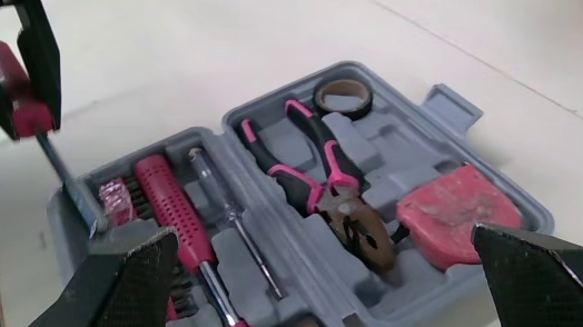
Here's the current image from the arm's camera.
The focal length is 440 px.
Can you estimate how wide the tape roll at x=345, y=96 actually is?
Around 4.4 cm across.
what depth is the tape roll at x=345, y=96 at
33.1 cm.
